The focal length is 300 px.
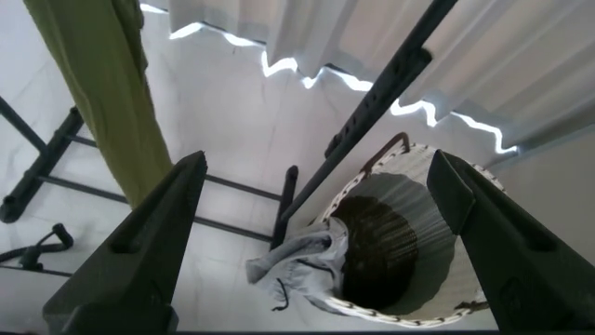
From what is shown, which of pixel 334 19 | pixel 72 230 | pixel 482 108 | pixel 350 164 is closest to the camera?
pixel 72 230

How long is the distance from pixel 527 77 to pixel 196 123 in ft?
4.18

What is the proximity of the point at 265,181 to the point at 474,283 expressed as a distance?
0.67m

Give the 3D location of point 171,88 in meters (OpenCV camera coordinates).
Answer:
(-0.450, -0.290, 1.101)

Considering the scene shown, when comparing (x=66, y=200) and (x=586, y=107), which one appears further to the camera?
(x=586, y=107)

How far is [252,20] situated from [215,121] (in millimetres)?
443

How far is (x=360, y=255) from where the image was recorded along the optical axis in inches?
39.74

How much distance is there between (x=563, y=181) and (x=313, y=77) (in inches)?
40.84

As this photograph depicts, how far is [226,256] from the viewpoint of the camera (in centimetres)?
90.1

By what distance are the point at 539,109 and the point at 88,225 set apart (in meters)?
1.72

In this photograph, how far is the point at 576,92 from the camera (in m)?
1.13

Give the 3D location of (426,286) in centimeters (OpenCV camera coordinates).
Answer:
(33.4, 29.8, 74.9)

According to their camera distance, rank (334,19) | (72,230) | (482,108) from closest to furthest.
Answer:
(72,230) → (334,19) → (482,108)

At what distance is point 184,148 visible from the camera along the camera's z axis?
1015 millimetres

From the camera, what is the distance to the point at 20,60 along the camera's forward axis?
39.14 inches

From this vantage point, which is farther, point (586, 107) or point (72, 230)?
point (586, 107)

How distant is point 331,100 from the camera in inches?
50.34

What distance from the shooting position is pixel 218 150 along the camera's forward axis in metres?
1.05

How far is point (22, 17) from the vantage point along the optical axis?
1065mm

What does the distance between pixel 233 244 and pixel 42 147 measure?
0.60 meters

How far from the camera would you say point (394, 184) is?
85.8 cm

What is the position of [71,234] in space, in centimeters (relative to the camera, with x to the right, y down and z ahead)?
(-61.1, 18.2, 81.5)

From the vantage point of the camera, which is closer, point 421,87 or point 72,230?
point 72,230
